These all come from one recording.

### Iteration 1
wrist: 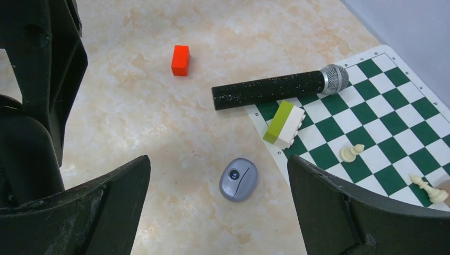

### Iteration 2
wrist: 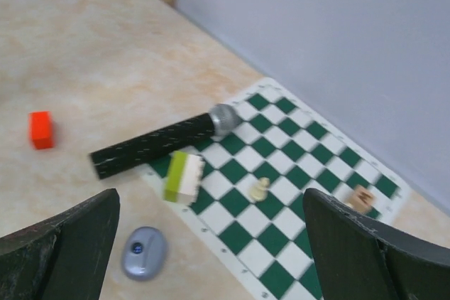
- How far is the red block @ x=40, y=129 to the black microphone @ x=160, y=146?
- 16.7 cm.
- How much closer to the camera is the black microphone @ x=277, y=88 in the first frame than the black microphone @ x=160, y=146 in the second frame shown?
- 6.6 cm.
